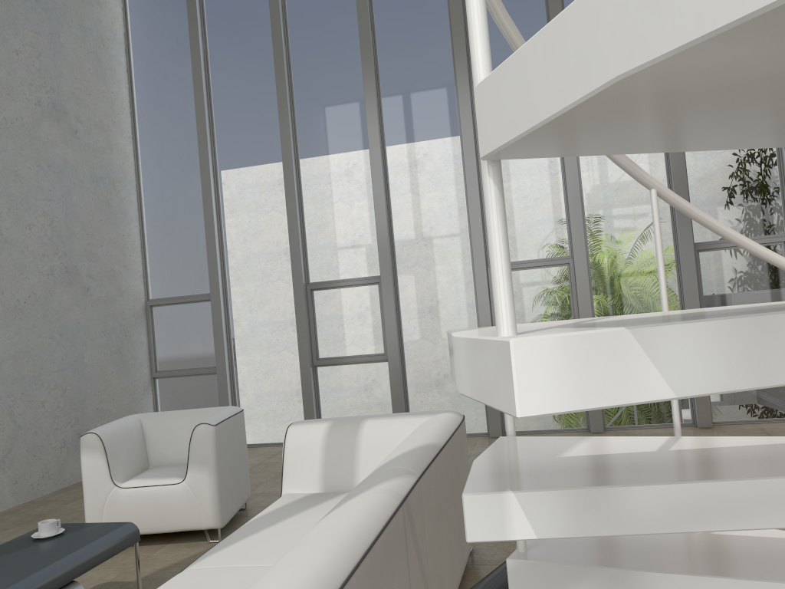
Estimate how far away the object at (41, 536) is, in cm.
301.4
